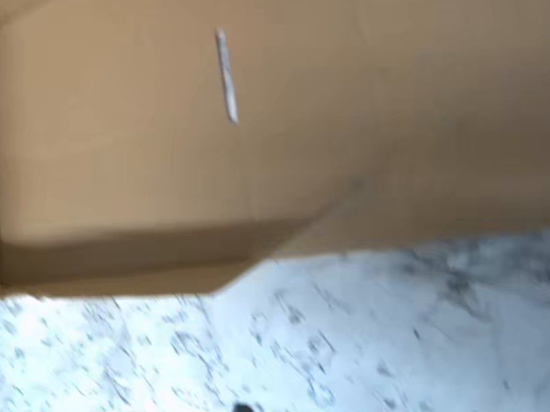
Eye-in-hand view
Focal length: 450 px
[request] Find the real distance, not the image one, between point [502, 266] and point [396, 99].
[reply] approximately 5.9 centimetres
[request] How far away from the viewer does point [396, 99] sit?
[reply] approximately 18.4 centimetres
[request] In this picture, how far from the camera is point [154, 167]?
[reply] approximately 20.5 centimetres
[request] Give an estimate of the distance between point [23, 304] and point [46, 213].
[reply] approximately 4.9 centimetres
[request] Does the camera see point [46, 213] from a shorter distance than point [502, 266]? (yes/no)
[reply] no
[request] Point [335, 224]: less than 40 centimetres from camera? (yes/no)
[reply] yes
[request] Estimate the camera's range to point [211, 24].
[reply] approximately 20.2 centimetres
[request] Tell me how far it is between point [335, 224] and point [154, 167].
[reply] approximately 8.0 centimetres
